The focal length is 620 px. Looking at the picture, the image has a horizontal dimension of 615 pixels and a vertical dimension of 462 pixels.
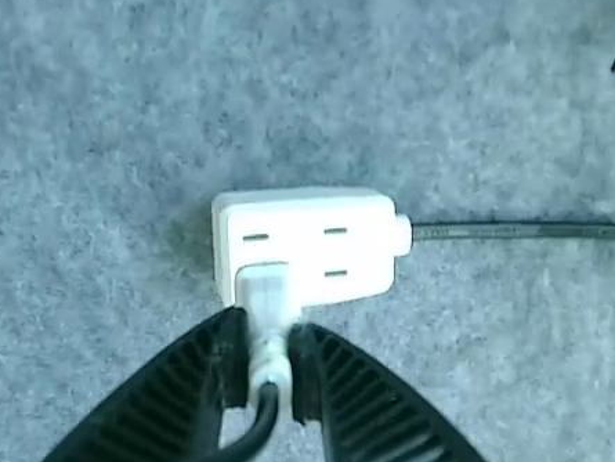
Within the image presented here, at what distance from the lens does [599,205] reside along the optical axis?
0.698 ft

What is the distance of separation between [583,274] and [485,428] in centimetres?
6.4

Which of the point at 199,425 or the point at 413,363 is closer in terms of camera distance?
the point at 199,425

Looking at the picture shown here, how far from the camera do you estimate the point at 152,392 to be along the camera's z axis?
10.3cm

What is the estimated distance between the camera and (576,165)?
8.18 inches

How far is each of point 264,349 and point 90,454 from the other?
4.0cm

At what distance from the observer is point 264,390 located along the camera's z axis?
4.45 inches

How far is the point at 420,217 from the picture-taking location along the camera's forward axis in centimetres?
20.2

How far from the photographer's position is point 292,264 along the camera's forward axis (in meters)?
0.161

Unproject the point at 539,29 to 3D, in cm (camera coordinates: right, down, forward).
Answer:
(7.3, -6.4, 19.5)

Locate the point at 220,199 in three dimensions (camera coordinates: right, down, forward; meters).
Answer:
(-0.024, -0.009, 0.174)

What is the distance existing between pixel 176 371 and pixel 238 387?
14 millimetres

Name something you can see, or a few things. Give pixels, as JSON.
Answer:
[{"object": "held plug", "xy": [267, 293]}]

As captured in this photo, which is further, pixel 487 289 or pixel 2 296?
pixel 487 289

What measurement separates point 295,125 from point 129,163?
0.050 metres

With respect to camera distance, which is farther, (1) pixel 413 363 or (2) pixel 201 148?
(1) pixel 413 363

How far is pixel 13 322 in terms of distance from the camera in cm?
18.6

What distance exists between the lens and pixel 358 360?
0.115 m
